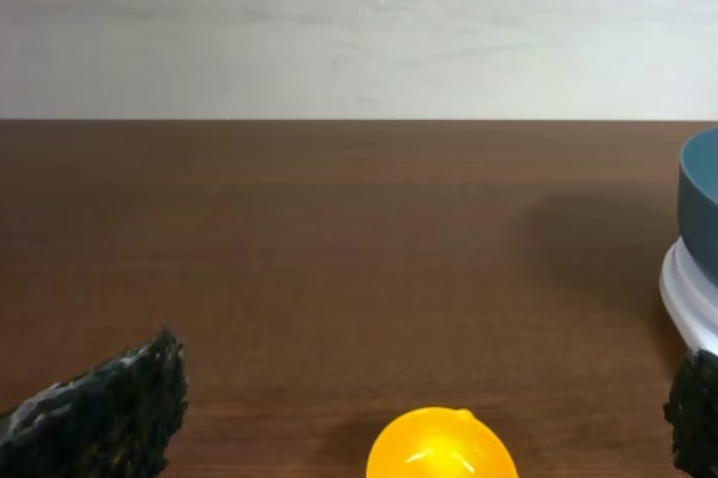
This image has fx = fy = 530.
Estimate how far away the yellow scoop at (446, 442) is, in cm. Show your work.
True span ≈ 5.6 cm
Opposite edges: (375, 442), (501, 442)
Span in the image = 501 - 375 = 126 px
Distance from the camera = focal length · true span / span in the image = 530 · 5.6 / 126 = 23.6 cm
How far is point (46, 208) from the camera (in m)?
0.446
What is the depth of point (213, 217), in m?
0.438
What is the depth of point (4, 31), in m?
0.561
